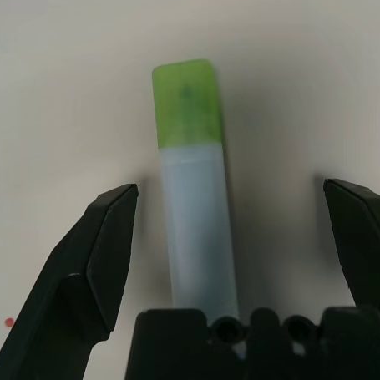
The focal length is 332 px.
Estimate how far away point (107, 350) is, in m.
0.13
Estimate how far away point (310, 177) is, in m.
0.13
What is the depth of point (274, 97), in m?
0.13
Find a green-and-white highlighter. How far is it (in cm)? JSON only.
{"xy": [194, 213], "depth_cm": 12.7}
